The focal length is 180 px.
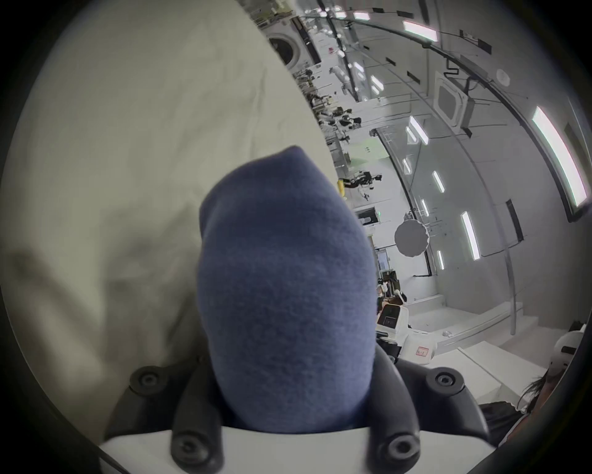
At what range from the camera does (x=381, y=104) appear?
16.924ft

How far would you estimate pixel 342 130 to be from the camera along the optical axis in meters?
4.278

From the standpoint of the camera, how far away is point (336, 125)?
4226mm

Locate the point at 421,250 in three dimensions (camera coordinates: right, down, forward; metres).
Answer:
(2.665, 0.276, 3.130)

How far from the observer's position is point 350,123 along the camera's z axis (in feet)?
13.381

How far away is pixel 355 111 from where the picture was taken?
5.496 m

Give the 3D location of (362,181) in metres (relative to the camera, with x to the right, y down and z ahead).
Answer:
(1.765, -1.491, 4.326)

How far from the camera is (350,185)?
4448 mm

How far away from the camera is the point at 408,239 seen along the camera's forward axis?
3357 millimetres

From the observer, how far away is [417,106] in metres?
4.801

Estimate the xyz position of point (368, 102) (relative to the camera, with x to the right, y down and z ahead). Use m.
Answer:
(2.919, -5.491, 5.332)

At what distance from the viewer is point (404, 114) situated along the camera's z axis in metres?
5.302
